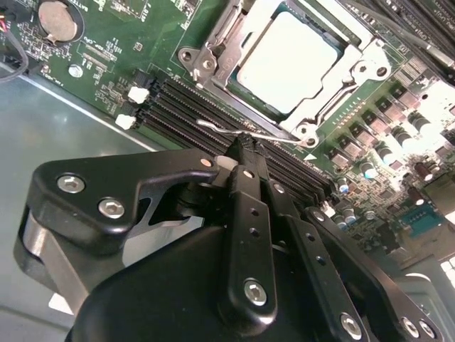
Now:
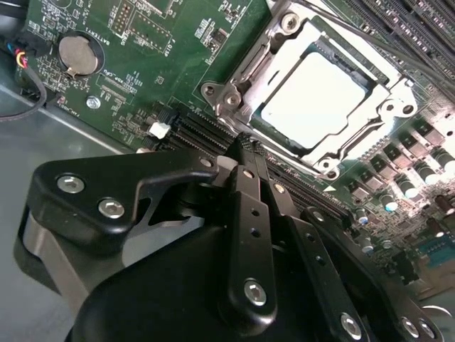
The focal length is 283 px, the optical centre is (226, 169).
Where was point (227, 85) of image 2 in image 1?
[203, 49]
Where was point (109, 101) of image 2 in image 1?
[90, 69]
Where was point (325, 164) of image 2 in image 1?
[303, 130]
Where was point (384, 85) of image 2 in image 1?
[357, 47]
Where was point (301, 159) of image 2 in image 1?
[279, 125]
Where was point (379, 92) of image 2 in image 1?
[351, 54]
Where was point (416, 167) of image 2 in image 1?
[394, 132]
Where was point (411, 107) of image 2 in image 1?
[385, 69]
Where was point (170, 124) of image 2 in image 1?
[148, 88]
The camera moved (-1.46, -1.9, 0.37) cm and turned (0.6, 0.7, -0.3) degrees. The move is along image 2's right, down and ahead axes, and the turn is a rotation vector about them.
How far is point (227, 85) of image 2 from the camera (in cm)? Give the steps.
In image 1: (203, 49)
Lens distortion: small
Corrected for the turn = (203, 49) rotated by (-0.6, -0.7, 0.3) degrees = (200, 52)
Shift in y = 52 - 85 = -33 px
Pixels from centre = 52 - 169 = -117 px
Depth = (focal length × move down - pixels from centre × move ahead) / shift = (283 × (-1.9) - (-117) × 0.37) / (-33) = (-537.7 - (-43.29)) / (-33) = -494.41 / (-33) = 15.0 cm
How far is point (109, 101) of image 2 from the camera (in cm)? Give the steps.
In image 1: (90, 69)
Lens distortion: small
Corrected for the turn = (90, 69) rotated by (-0.6, -0.7, 0.3) degrees = (87, 71)
Shift in y = 71 - 101 = -30 px
Pixels from centre = 71 - 169 = -98 px
Depth = (focal length × move down - pixels from centre × move ahead) / shift = (283 × (-1.9) - (-98) × 0.37) / (-30) = (-537.7 - (-36.26)) / (-30) = -501.44 / (-30) = 16.7 cm
